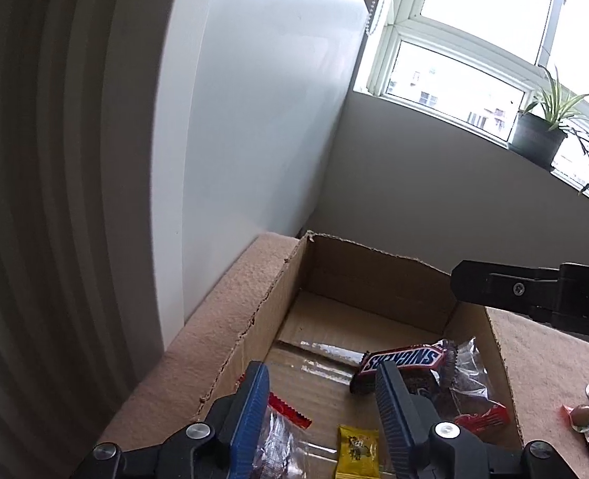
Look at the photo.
1. What's the depth to pixel (537, 330)?
32.8 cm
2. In this image, which is closer: pixel (555, 91) or pixel (278, 104)?
pixel (278, 104)
3. Is pixel (271, 302) in excess of 29 cm from the lens? Write 1 for yes and 0 for no.
0
4. please estimate depth for pixel (279, 141)
37.8 cm
5. I want to know how far pixel (271, 302) is from pixel (279, 141).
23.0 cm
6. What depth does the camera see pixel (352, 72) at?
68.3 cm
7. How far into the scene is pixel (372, 39), counting from the camera?
70.1 cm
